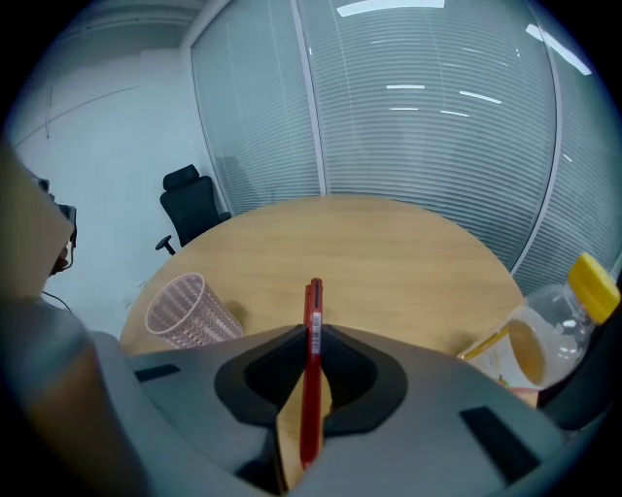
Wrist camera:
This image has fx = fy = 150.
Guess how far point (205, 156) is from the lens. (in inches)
The camera is 40.4 in from point (205, 156).

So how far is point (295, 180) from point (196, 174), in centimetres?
roughly 101.5 cm

